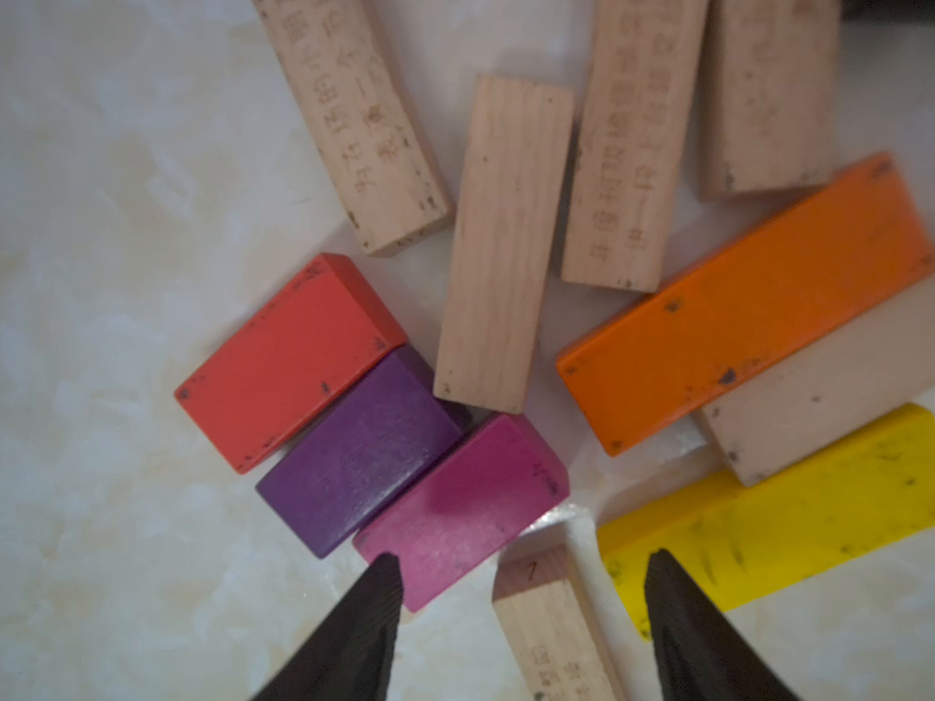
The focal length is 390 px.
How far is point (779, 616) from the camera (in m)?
0.13
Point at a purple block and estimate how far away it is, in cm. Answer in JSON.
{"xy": [390, 429], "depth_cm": 11.0}
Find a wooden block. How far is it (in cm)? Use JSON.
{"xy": [842, 249], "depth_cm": 9.3}
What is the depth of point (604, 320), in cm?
11.5
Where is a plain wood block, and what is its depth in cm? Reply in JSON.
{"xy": [328, 37], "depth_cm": 9.5}
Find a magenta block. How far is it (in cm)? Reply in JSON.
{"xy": [492, 488], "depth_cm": 11.1}
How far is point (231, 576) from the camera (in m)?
0.14
